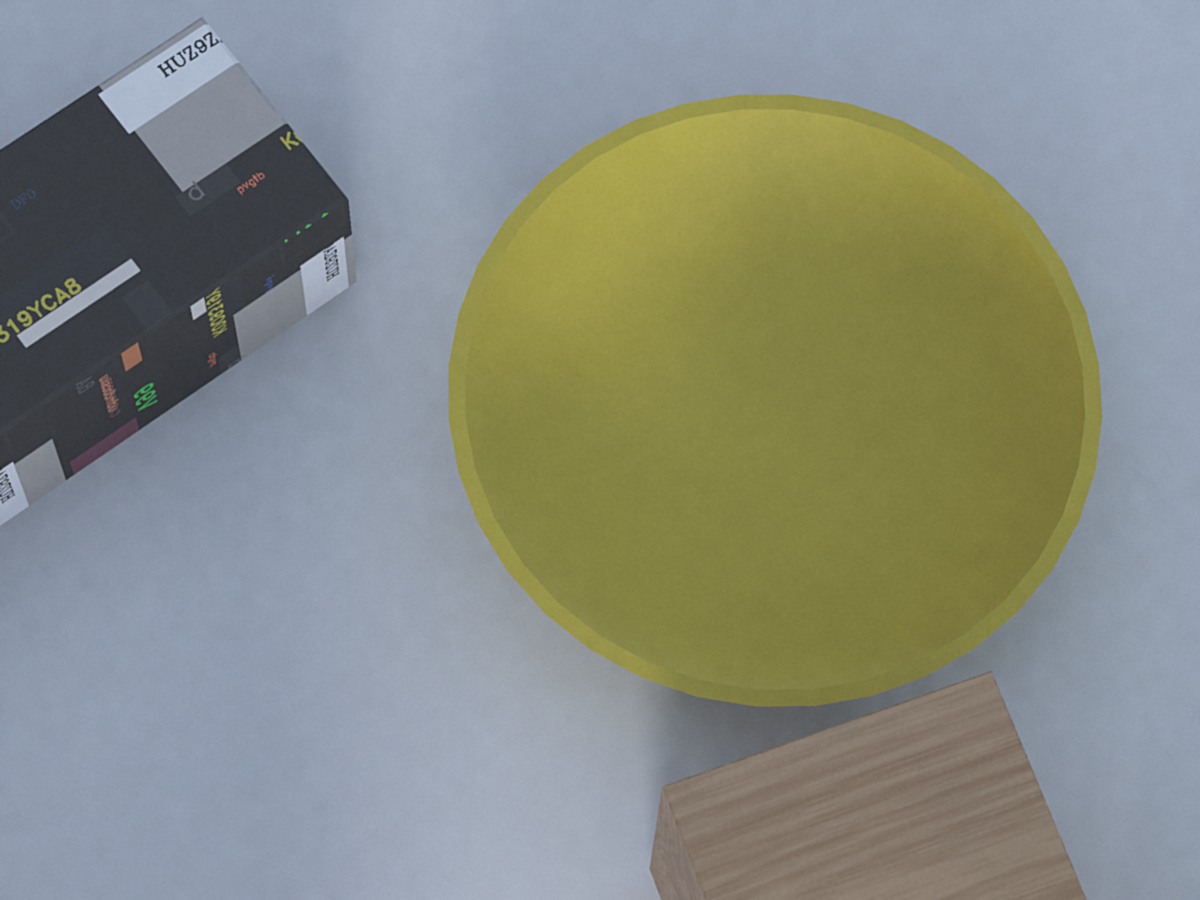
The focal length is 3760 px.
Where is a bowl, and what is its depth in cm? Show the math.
Pixel: (774, 400)
Opposite edges: (448, 400), (1100, 400)
Apparent size = 1100 - 448 = 652 px
True size: about 11.4 cm
Distance = focal length * true size / apparent size = 3760 * 11.4 / 652 = 65.7 cm
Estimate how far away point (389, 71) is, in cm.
70.2
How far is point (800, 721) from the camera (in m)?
0.661
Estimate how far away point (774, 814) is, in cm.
59.7
